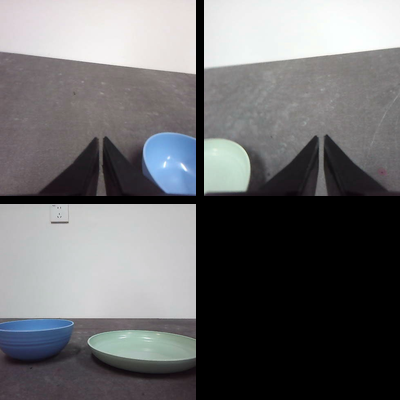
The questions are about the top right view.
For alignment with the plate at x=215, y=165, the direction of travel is left.
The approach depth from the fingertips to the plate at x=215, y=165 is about 132 mm.
